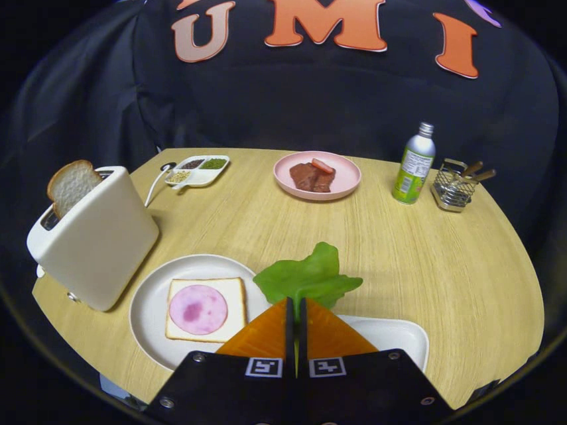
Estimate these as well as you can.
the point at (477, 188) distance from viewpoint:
475 mm
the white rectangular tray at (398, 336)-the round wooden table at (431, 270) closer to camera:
the white rectangular tray
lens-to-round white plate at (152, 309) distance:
236 mm
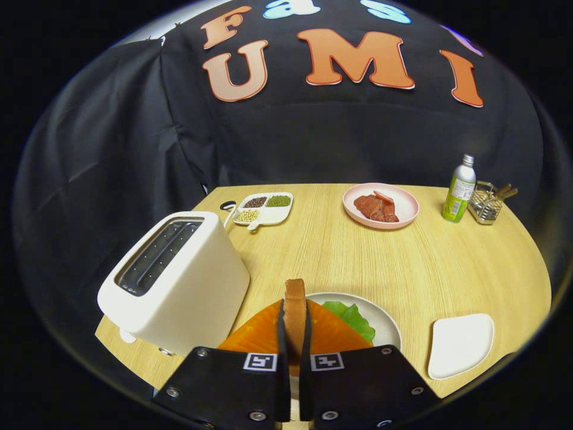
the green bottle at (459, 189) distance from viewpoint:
320 mm
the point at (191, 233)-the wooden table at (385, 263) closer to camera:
the point at (191, 233)
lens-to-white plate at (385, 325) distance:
202 mm
